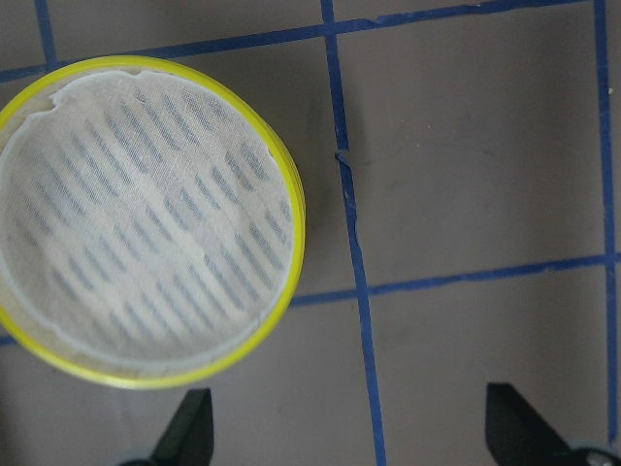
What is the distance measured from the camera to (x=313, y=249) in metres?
0.42

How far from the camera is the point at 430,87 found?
39.6 cm

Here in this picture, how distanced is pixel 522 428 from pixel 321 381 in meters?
0.34

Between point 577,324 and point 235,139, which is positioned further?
point 577,324

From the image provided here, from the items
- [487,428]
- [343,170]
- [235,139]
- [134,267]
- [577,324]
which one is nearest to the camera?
[487,428]

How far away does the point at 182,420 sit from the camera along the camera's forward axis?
12.4 cm

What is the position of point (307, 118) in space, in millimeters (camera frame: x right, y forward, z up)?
(-5, 398, 101)

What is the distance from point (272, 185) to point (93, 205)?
130 millimetres

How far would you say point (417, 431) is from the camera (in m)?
0.45

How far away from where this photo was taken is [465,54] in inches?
15.41

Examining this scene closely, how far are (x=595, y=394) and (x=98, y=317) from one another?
46.5 centimetres

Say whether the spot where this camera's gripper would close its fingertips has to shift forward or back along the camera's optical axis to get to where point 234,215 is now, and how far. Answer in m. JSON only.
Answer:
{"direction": "forward", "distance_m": 0.167}

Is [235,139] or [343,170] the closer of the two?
[235,139]

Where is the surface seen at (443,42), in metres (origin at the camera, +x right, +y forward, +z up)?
(0.113, 0.389, 0.165)

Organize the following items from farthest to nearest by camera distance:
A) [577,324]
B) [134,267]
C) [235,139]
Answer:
1. [577,324]
2. [134,267]
3. [235,139]

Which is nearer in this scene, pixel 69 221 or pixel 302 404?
pixel 69 221

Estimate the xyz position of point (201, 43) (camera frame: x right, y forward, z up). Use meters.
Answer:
(-0.095, 0.386, 0.162)

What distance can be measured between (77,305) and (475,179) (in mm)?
346

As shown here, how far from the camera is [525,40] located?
1.280 feet

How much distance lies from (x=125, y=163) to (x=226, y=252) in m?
0.10

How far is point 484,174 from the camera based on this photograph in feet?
1.34

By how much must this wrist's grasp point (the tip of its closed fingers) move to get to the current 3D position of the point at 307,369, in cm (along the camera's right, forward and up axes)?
(-1.7, 27.5, -7.4)

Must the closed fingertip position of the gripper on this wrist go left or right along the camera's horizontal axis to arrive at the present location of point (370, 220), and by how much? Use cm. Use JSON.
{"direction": "right", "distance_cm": 4.1}

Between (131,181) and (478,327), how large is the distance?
334mm

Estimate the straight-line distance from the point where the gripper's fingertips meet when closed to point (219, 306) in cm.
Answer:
19.6

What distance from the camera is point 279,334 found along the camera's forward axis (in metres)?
0.43

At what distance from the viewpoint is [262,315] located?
0.33 m
